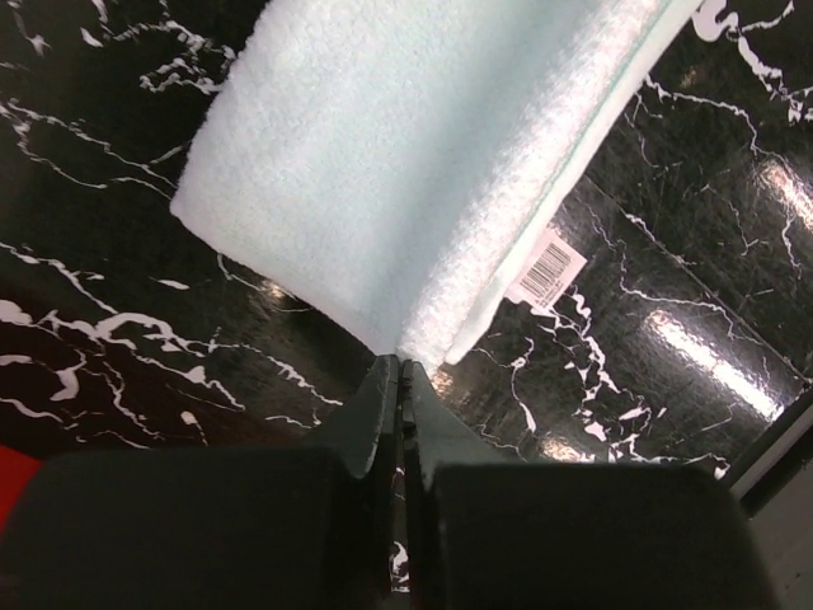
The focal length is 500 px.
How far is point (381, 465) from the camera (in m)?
0.071
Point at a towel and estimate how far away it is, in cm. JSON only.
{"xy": [388, 151], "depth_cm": 16.3}
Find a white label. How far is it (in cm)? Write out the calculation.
Location: (551, 267)
Endpoints: (525, 301), (567, 244)
Apparent span = sqrt((567 - 525)^2 + (301 - 244)^2) = 71 px
Physical span: about 3.0 cm
Distance from the camera = focal length * physical span / apparent span = 500 * 3.0 / 71 = 21.1 cm
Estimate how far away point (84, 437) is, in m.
0.206
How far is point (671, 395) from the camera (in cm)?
24.9
